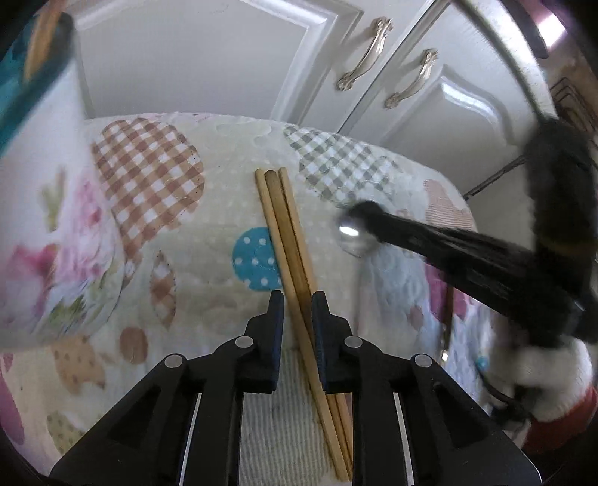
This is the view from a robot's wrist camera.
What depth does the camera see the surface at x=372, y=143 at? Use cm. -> approximately 32 cm
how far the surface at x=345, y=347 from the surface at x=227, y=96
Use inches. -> approximately 10 in
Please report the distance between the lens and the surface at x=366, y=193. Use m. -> approximately 0.20 m
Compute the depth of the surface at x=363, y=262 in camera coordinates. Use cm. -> approximately 17 cm
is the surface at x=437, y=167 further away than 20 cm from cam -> yes
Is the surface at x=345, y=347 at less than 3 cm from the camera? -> no
